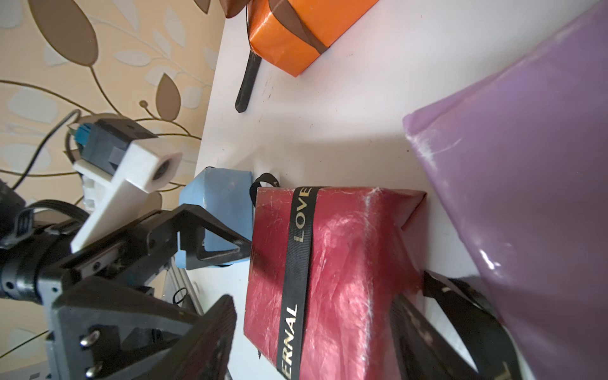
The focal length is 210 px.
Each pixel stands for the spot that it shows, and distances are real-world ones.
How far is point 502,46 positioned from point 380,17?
0.117 m

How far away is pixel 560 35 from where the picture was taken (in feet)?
0.244

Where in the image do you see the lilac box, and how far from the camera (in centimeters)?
(527, 197), 7.6 centimeters

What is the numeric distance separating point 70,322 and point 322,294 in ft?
0.479

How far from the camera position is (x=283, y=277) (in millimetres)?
163

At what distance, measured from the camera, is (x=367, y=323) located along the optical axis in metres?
0.113

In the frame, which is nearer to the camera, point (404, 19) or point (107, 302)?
point (107, 302)

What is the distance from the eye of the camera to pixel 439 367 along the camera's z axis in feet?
0.201

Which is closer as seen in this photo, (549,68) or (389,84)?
(549,68)

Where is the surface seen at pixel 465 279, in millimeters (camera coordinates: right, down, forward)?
(108, 60, 147)

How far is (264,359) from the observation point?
28.6 centimetres

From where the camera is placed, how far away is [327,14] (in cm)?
22.7

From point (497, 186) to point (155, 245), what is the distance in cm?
24.1

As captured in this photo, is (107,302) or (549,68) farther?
(107,302)

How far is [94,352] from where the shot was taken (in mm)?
132

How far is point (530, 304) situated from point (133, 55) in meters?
0.765

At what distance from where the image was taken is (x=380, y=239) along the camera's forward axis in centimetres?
11.8

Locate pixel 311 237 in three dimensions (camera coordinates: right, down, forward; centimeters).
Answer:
(0.2, 3.3, 14.7)
